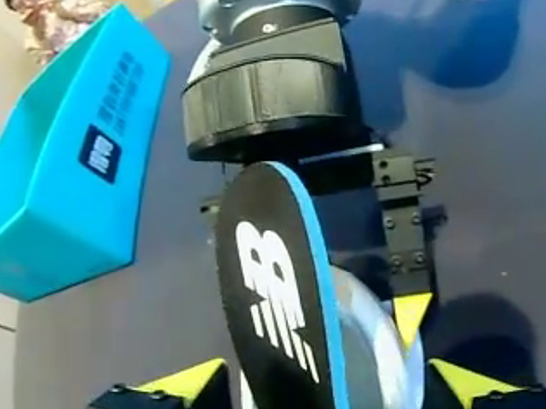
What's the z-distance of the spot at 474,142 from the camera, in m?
The depth is 0.251 m.
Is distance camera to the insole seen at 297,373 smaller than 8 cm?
no
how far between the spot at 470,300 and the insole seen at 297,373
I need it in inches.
The distance is about 5.7 in.
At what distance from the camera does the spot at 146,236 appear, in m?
0.388 m or so.
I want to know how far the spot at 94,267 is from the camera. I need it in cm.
Around 38.3 cm.
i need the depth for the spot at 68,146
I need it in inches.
13.2 in from the camera.
